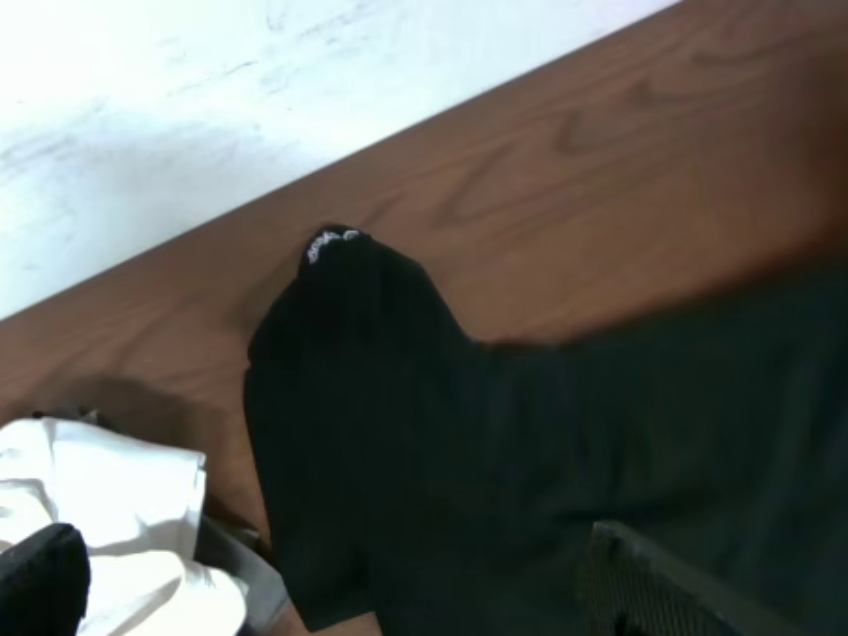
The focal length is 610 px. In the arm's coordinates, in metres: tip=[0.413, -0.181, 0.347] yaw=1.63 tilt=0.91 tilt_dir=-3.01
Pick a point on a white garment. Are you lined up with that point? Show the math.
White garment: at (64, 471)
Spot straight below the gripper: (377, 615)
Error right in the image ≈ -0.180 m
Error up in the image ≈ 0.073 m
Image right, in the arm's axes = (cos(yaw), sin(yaw)) = (cos(1.63), sin(1.63)) = (-0.059, 0.998)
Image up, in the arm's axes = (-sin(yaw), cos(yaw)) = (-0.998, -0.059)
Move = error right × image right + error up × image up = -0.180 × (-0.059, 0.998) + 0.073 × (-0.998, -0.059) = (-0.062, -0.184) m
Goal = tip + move = (0.413, -0.181) + (-0.062, -0.184) = (0.351, -0.365) m
Distance to move = √((-0.062)² + (-0.184)²) = 0.194 m
Lined up (within 0.02 m)? 0.194 ≥ 0.02, so no
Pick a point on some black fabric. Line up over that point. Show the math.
Black fabric: at (719, 424)
Spot straight below the gripper: (377, 615)
Error right in the image ≈ 0.249 m
Error up in the image ≈ 0.127 m
Image right, in the arm's axes = (cos(yaw), sin(yaw)) = (cos(1.63), sin(1.63)) = (-0.059, 0.998)
Image up, in the arm's axes = (-sin(yaw), cos(yaw)) = (-0.998, -0.059)
Move = error right × image right + error up × image up = 0.249 × (-0.059, 0.998) + 0.127 × (-0.998, -0.059) = (-0.141, 0.241) m
Goal = tip + move = (0.413, -0.181) + (-0.141, 0.241) = (0.272, 0.060) m
Distance to move = √((-0.141)² + 0.241²) = 0.279 m
Lined up to begin with (within 0.02 m)? 0.279 ≥ 0.02, so no
